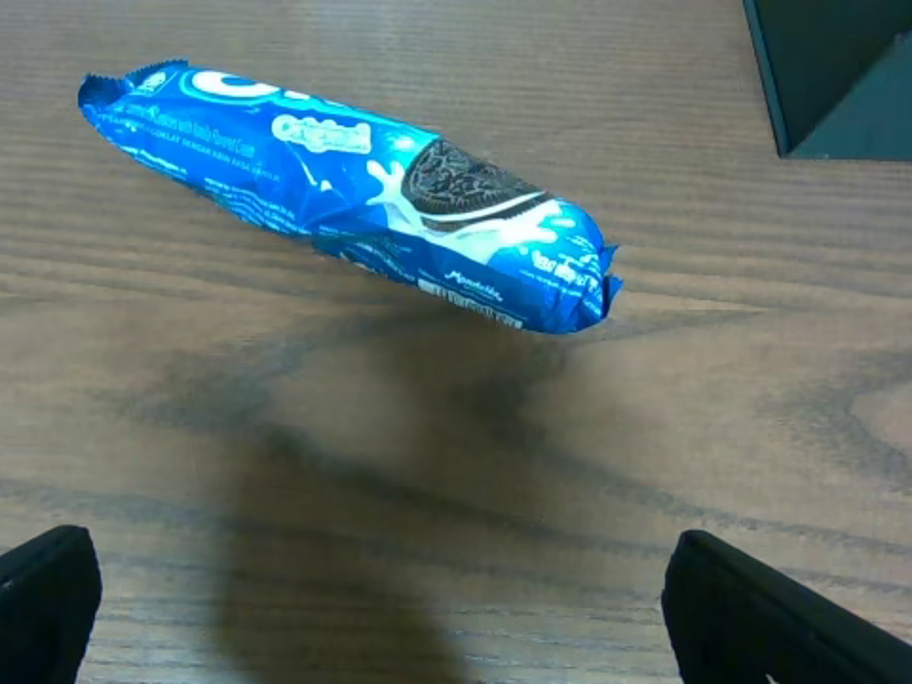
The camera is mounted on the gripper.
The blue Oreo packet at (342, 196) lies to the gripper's left.
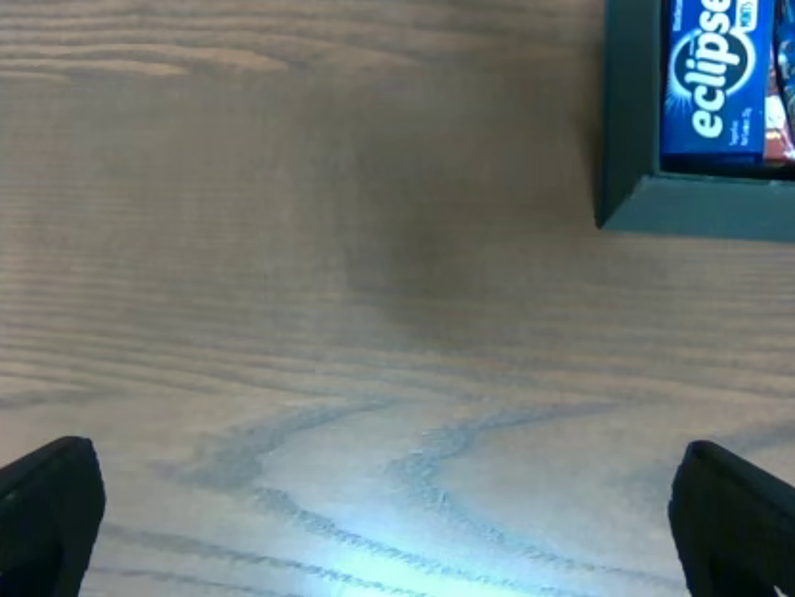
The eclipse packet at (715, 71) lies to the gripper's right.
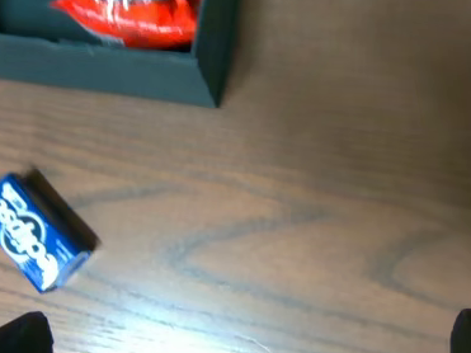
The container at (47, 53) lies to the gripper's left.
